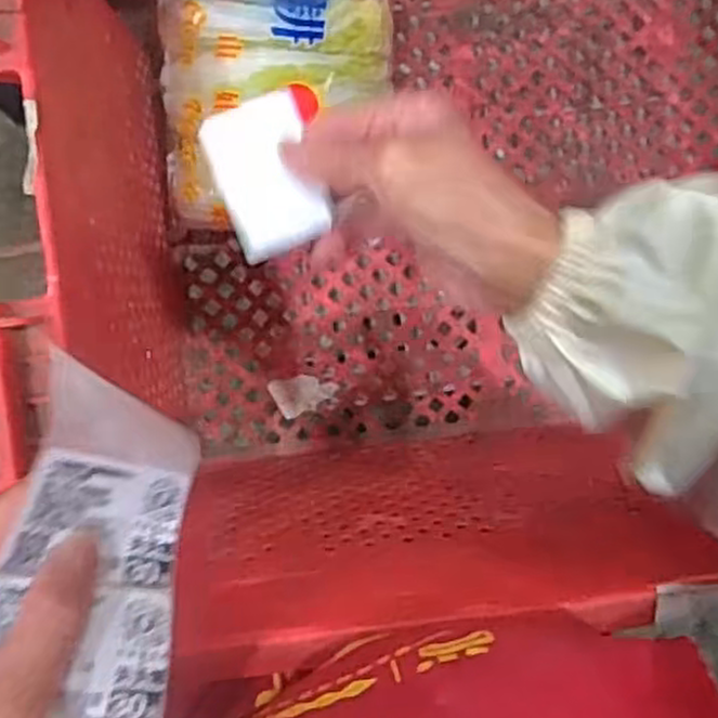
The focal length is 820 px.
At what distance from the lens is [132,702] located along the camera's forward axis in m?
0.26

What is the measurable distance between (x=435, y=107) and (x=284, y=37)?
10.41 inches

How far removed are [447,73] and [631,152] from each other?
170mm

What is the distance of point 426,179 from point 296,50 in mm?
296

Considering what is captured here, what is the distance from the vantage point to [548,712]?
24.0cm

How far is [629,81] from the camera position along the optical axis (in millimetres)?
671

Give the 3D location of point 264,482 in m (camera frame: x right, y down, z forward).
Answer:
(-0.066, 0.086, 0.569)

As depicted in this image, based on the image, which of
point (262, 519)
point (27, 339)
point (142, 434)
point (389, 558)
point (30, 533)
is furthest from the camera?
point (262, 519)

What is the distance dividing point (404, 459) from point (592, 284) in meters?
0.33

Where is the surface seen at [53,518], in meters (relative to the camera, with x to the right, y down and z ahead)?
(-0.095, 0.050, 0.254)

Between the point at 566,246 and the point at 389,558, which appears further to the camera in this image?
the point at 389,558

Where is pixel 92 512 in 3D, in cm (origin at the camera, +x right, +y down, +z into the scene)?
(-8.7, 5.0, 26.5)

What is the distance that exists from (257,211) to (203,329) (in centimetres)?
29.4

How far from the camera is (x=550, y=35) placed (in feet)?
2.16

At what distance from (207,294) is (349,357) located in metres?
0.12

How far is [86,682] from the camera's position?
9.89 inches

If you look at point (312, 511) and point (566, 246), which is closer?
point (566, 246)

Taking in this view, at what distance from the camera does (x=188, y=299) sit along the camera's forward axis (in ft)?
2.06

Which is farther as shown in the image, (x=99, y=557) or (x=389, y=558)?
(x=389, y=558)

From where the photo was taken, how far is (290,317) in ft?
2.10

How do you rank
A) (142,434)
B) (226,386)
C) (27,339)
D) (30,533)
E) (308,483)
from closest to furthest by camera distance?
(30,533) < (142,434) < (27,339) < (308,483) < (226,386)

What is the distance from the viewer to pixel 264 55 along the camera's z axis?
550 millimetres

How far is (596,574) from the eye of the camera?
0.38m
